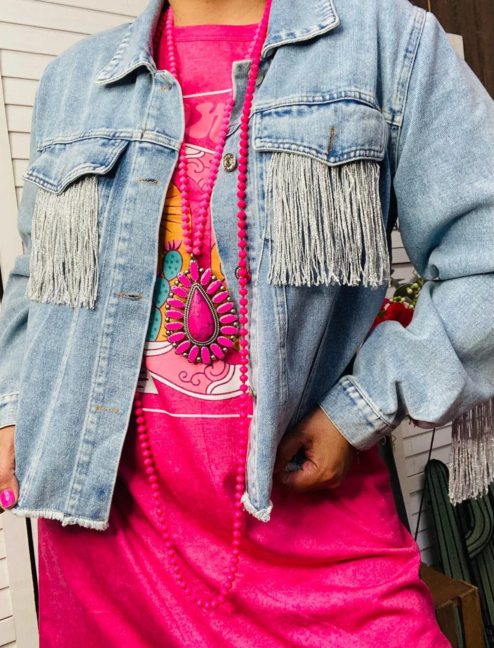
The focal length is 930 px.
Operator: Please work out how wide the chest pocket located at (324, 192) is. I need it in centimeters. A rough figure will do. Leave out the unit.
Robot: 12
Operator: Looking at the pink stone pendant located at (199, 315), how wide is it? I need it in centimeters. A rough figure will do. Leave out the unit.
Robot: 7
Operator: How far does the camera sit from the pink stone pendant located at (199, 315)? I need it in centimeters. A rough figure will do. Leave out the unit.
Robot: 101
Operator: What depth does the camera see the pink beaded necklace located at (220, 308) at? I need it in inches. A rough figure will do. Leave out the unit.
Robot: 40
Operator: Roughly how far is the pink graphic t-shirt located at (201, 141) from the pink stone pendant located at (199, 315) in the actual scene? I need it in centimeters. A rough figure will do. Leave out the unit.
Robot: 20
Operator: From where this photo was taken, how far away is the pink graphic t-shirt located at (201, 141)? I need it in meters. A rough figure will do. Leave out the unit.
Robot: 1.04
